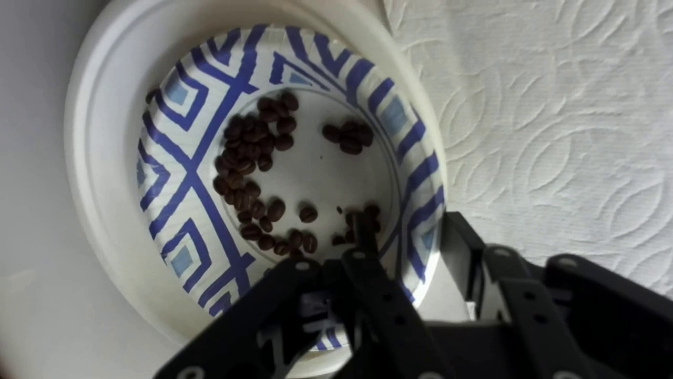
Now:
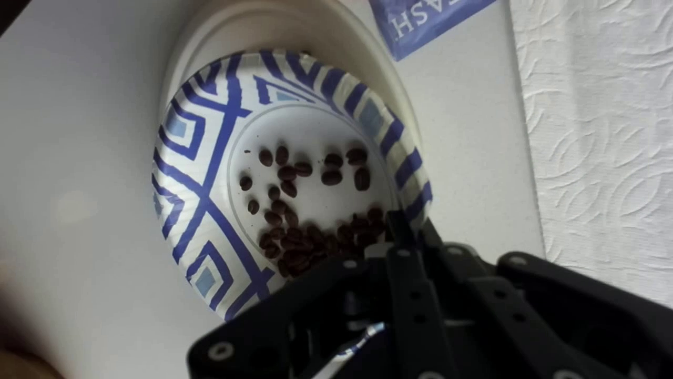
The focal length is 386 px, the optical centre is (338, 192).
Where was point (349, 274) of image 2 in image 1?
on the gripper
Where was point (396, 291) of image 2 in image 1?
on the gripper
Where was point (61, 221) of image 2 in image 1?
out of view
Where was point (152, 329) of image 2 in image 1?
[83, 344]
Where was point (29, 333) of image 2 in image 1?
out of view
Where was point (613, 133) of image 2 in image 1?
[507, 87]
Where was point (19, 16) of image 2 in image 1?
out of view
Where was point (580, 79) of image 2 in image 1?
[459, 21]
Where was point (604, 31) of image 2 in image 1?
out of view
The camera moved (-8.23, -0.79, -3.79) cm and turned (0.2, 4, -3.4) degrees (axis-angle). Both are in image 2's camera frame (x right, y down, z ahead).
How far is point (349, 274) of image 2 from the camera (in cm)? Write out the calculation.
Match in image 1: it moves with the camera, so can't triangulate
Depth ≈ 11.4 cm
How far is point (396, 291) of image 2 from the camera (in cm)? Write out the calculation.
Match in image 1: it moves with the camera, so can't triangulate
Depth ≈ 9.9 cm
